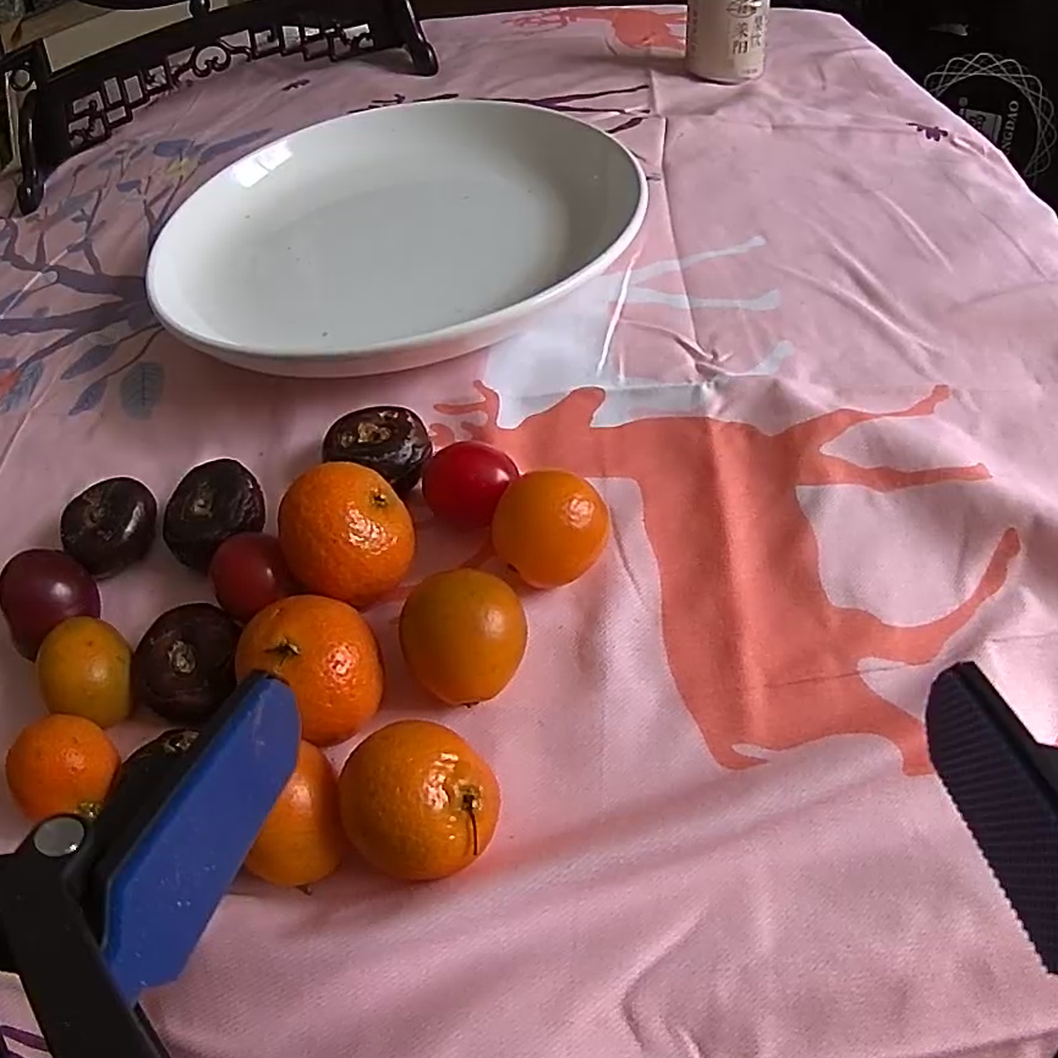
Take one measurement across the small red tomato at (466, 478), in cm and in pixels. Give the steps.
True size ≈ 2.9 cm
Opposite edges: (443, 520), (486, 444)
Apparent size = sqrt((486 - 443)^2 + (520 - 444)^2) = 87 px
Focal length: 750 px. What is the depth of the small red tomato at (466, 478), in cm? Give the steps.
Depth = focal length * true size / apparent size = 750 * 2.9 / 87 = 25.0 cm
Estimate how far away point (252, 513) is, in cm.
24.0
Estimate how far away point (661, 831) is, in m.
0.181
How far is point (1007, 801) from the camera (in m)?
0.079
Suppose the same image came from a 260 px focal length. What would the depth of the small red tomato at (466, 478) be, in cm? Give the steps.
Depth = focal length * true size / apparent size = 260 * 2.9 / 87 = 8.7 cm
